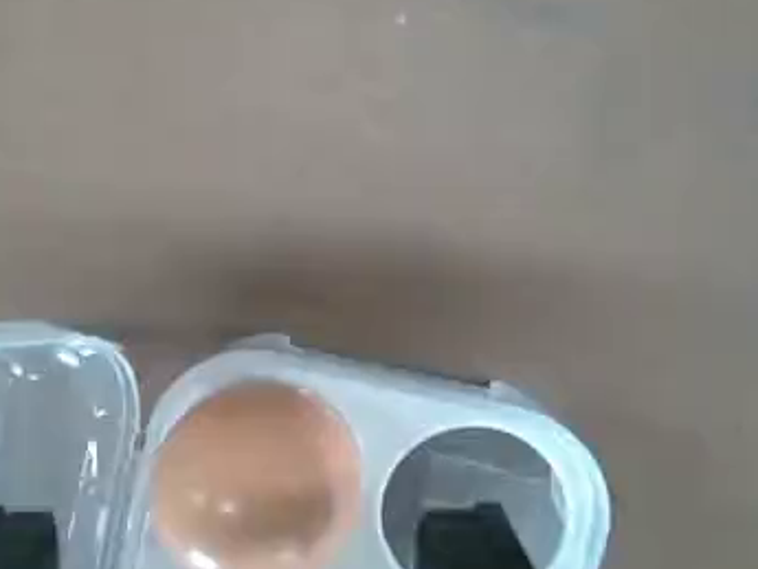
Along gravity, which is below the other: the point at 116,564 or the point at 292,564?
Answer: The point at 116,564 is lower.
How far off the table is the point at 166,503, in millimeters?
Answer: It's 56 mm up.
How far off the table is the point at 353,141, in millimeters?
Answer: It's 0 mm up.
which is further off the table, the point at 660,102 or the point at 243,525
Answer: The point at 243,525 is higher.
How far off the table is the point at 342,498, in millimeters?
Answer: Its height is 43 mm.
